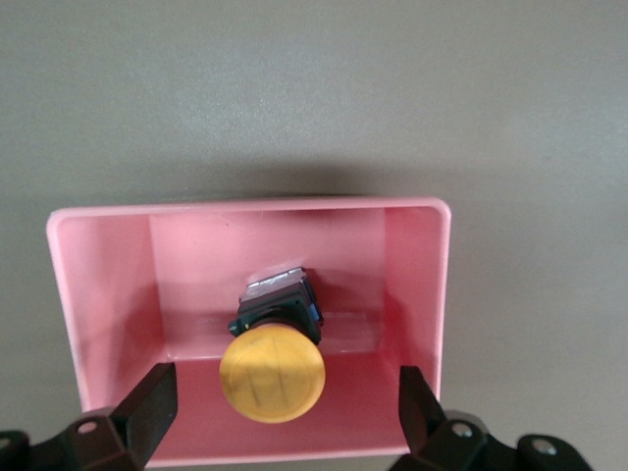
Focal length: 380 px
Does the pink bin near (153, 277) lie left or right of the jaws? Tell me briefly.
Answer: left
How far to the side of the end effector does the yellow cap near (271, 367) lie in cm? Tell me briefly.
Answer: Should be 0.5 centimeters left.
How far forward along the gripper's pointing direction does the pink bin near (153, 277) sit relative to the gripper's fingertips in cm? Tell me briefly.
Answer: That'd be 4.4 centimeters.
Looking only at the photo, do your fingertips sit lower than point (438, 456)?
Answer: No.
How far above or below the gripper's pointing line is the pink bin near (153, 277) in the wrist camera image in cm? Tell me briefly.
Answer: 3.3 centimeters up.
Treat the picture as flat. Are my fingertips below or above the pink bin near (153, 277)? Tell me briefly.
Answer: In the picture, the fingertips are below the pink bin near (153, 277).
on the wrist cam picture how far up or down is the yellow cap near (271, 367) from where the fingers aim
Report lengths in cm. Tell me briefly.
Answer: Shift 1.7 centimeters up to line up.
